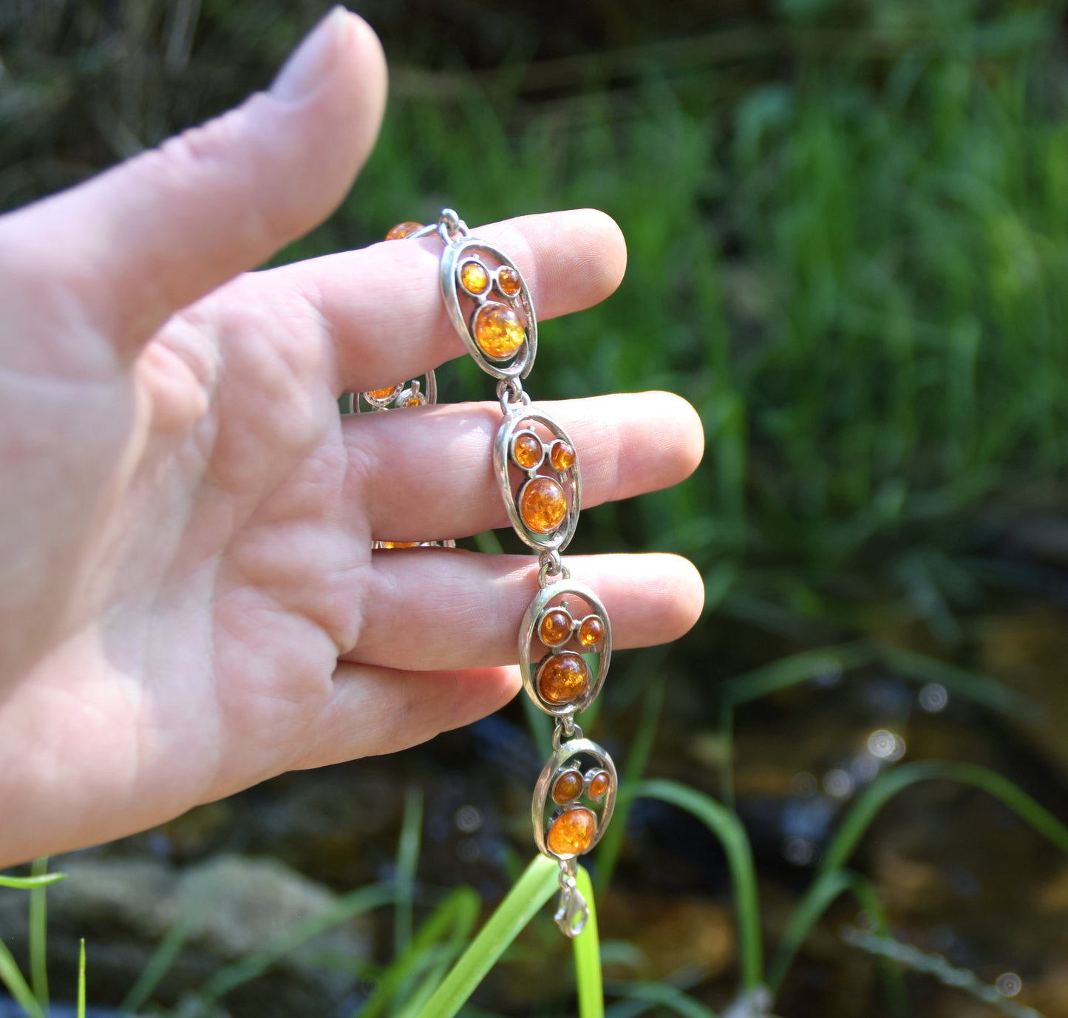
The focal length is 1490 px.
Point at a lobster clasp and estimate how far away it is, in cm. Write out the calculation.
Pixel: (570, 902)
Edge pixels: (568, 859), (573, 936)
Size in the image = √((573 − 568)² + (936 − 859)²) = 77 px
Physical size ≈ 1.2 cm
Depth = focal length × physical size / size in the image = 1490 × 1.2 / 77 = 23.2 cm
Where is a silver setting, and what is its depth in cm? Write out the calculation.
Pixel: (559, 477)
Edge pixels: (516, 407), (558, 550)
Size in the image = √((558 − 516)² + (550 − 407)²) = 149 px
Physical size ≈ 2.5 cm
Depth = focal length × physical size / size in the image = 1490 × 2.5 / 149 = 25.0 cm
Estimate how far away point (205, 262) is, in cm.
19.8
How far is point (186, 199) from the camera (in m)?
0.195
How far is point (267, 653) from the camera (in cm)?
23.7
